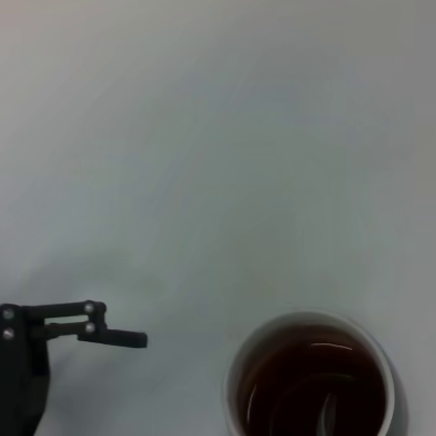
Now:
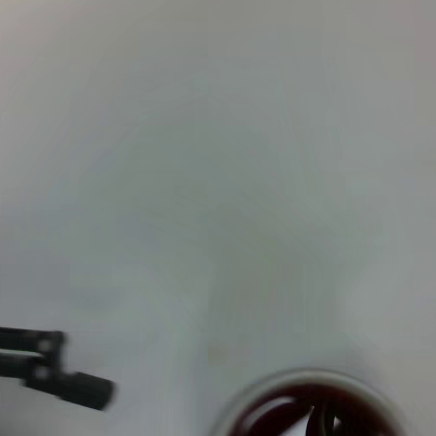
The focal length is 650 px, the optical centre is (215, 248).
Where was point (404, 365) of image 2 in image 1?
[387, 320]
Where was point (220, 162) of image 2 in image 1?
[221, 188]
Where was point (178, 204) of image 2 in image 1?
[192, 226]
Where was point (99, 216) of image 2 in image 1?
[132, 246]
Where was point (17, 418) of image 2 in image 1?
[86, 408]
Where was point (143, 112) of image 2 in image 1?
[158, 162]
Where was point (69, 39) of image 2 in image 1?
[96, 119]
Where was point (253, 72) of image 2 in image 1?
[239, 117]
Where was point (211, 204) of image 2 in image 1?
[218, 221]
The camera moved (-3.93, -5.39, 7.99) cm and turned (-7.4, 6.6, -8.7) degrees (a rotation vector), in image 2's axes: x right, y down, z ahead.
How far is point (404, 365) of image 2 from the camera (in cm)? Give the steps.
Match in image 1: (387, 320)
Lens distortion: small
Without the rotation = (387, 320) rotated by (7.4, -6.6, 8.7) degrees = (302, 254)
Disparity in y = 254 - 365 = -111 px
Pixels from centre = 254 - 248 = 6 px
Depth = (focal length * move down - pixels from centre * move ahead) / disparity = (650 * (-5.39) - 6 * 7.99) / (-111) = (-3503.5 - 47.94) / (-111) = -3551.44 / (-111) = 32.0 cm
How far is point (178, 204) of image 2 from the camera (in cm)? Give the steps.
Match in image 1: (192, 226)
Lens distortion: small
Without the rotation = (192, 226) rotated by (7.4, -6.6, 8.7) degrees = (126, 132)
Disparity in y = 132 - 204 = -72 px
Pixels from centre = 132 - 248 = -116 px
Depth = (focal length * move down - pixels from centre * move ahead) / disparity = (650 * (-5.39) - (-116) * 7.99) / (-72) = (-3503.5 - (-926.84)) / (-72) = -2576.66 / (-72) = 35.8 cm
